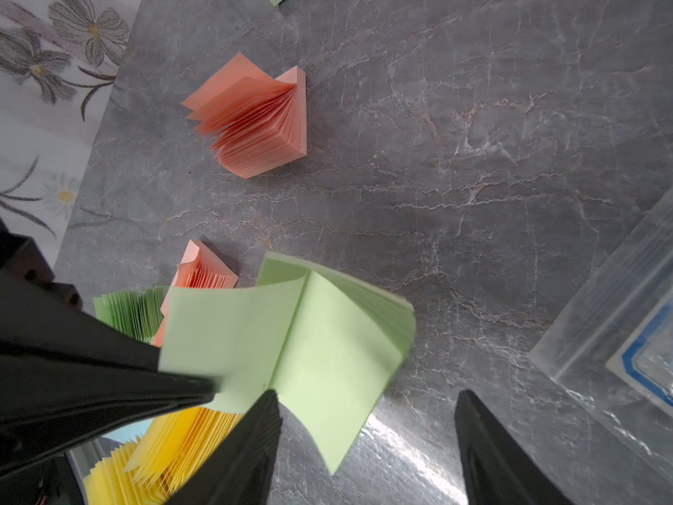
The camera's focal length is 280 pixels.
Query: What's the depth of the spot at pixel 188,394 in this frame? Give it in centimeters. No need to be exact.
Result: 13
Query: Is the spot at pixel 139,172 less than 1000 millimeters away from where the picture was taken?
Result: yes
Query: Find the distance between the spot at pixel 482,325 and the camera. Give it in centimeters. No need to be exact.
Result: 15
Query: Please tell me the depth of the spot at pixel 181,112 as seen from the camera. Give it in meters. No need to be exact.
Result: 0.39
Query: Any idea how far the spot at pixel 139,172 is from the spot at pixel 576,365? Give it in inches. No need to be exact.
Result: 20
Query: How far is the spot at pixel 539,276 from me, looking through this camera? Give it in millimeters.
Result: 138
